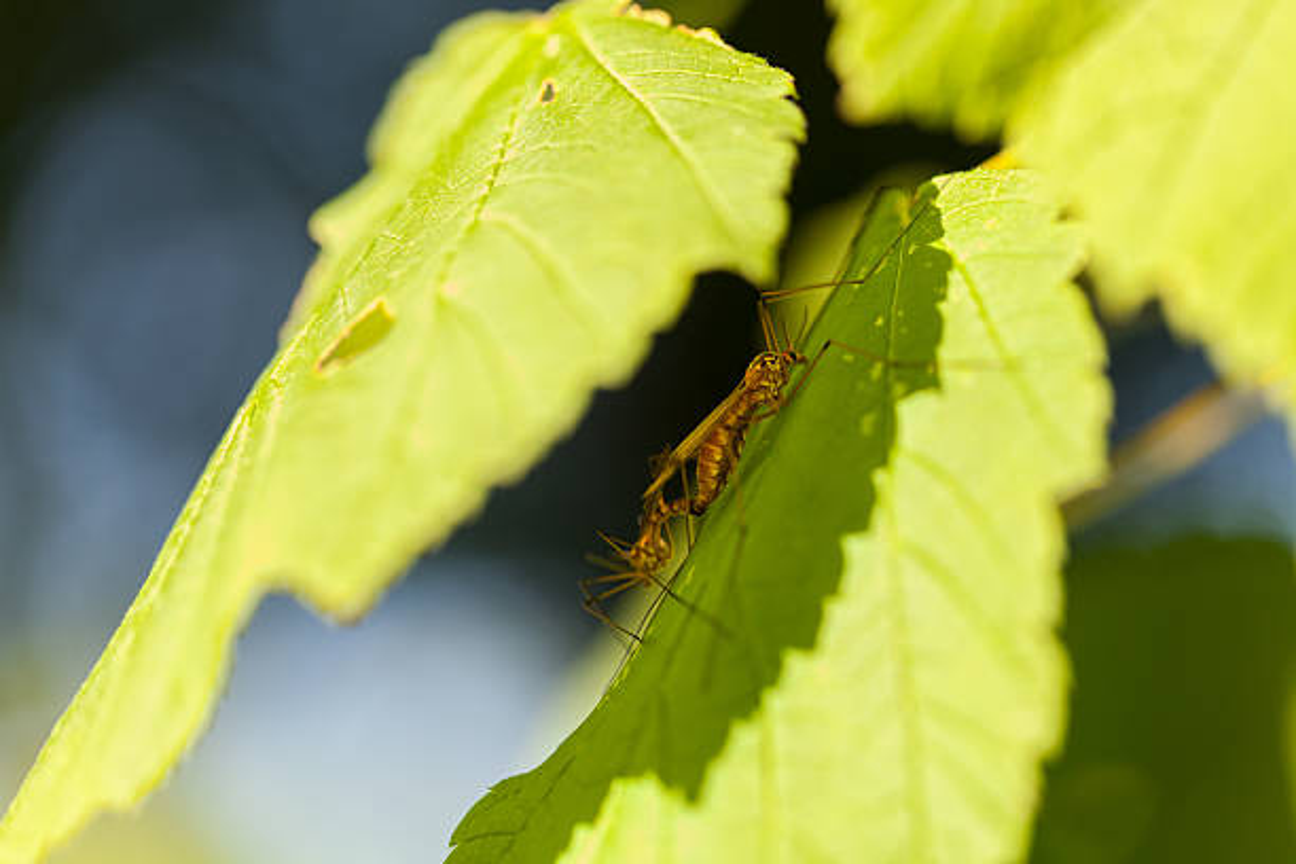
How far away does the mating crane fly pair sit from the point where this was shot? 11.8 cm
